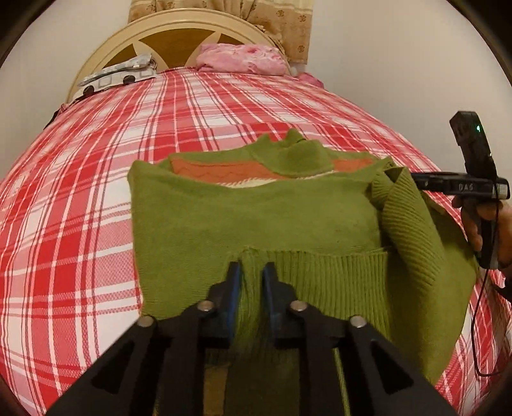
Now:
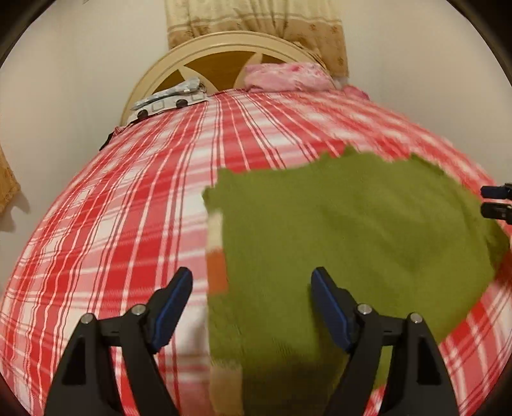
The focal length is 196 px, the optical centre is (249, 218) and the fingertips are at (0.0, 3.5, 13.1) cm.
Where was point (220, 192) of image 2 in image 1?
[143, 178]
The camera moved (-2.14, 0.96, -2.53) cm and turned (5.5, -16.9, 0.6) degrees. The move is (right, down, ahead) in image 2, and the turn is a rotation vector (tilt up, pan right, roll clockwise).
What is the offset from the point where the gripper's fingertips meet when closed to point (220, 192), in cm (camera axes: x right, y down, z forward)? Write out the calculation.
Same point in image 1: (143, 178)
Lens distortion: too large to triangulate
Estimated depth: about 20.0 cm
Right of the camera = (x - centre x) * depth / focal length = (220 - 249) * 20.0 / 196 = -3.0 cm
Down from the camera = (y - centre y) * depth / focal length = (192 - 218) * 20.0 / 196 = -2.7 cm
From the fingertips = (right, down, depth) - fingertips = (-3.0, -2.7, 20.0) - (0.0, 3.5, 13.1) = (-3.0, -6.2, 6.9) cm
If I closed now, would that point be between the fingertips? no
